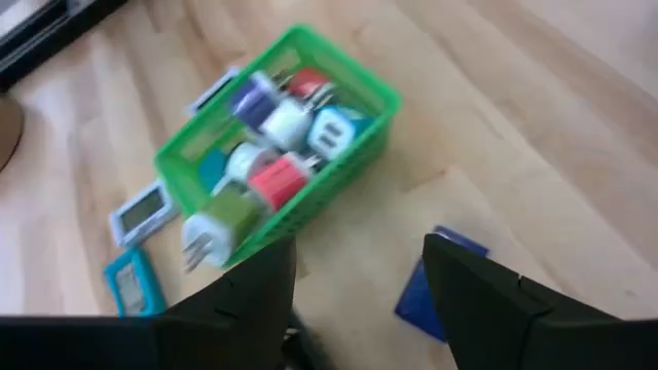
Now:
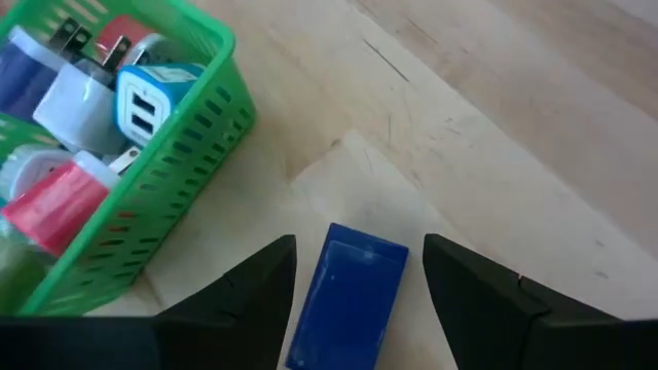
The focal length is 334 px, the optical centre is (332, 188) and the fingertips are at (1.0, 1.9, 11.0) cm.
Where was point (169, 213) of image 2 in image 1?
[320, 201]
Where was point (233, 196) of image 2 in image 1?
[362, 198]
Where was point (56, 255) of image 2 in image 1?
[272, 211]
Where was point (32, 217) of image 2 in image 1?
[265, 186]
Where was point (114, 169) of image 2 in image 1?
[306, 165]
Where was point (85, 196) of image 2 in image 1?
[294, 180]
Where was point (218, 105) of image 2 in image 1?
[375, 137]
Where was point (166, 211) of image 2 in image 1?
[320, 199]
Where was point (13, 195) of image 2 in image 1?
[249, 172]
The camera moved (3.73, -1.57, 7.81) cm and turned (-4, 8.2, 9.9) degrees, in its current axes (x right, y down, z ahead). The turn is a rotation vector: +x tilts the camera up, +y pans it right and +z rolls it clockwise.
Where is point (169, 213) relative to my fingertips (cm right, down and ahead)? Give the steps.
Match in image 1: (320, 201)
Lens distortion: small
Corrected for the turn = (320, 201) rotated by (4, -8.2, -9.9) degrees = (272, 184)
Disparity in x = 272 − 169 = 103 px
Pixels from centre = 272 − 332 = -60 px
Depth = (focal length × move right − pixels from centre × move ahead) / disparity = (334 × 3.73 − (-60) × 7.81) / 103 = (1245.82 − (-468.6)) / 103 = 1714.42 / 103 = 16.6 cm
Right of the camera = (x − centre x) × depth / focal length = (169 − 332) × 16.6 / 334 = -8.1 cm
Down from the camera = (y − centre y) × depth / focal length = (213 − 188) × 16.6 / 334 = 1.2 cm
From the fingertips = (right, down, depth) − fingertips = (-8.1, 1.2, 16.6) − (1.0, 1.9, 11.0) = (-9.1, -0.7, 5.6) cm
Between the fingers? no
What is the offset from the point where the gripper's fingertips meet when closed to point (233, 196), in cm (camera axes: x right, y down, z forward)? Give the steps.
Match in image 1: (362, 198)
Lens distortion: small
Corrected for the turn = (362, 198) rotated by (4, -8.2, -9.9) degrees = (314, 174)
Disparity in x = 314 − 233 = 81 px
Pixels from centre = 314 − 332 = -18 px
Depth = (focal length × move right − pixels from centre × move ahead) / disparity = (334 × 3.73 − (-18) × 7.81) / 81 = (1245.82 − (-140.58)) / 81 = 1386.4 / 81 = 17.1 cm
Right of the camera = (x − centre x) × depth / focal length = (233 − 332) × 17.1 / 334 = -5.1 cm
Down from the camera = (y − centre y) × depth / focal length = (196 − 188) × 17.1 / 334 = 0.4 cm
From the fingertips = (right, down, depth) − fingertips = (-5.1, 0.4, 17.1) − (1.0, 1.9, 11.0) = (-6.1, -1.5, 6.1) cm
Between the fingers? no
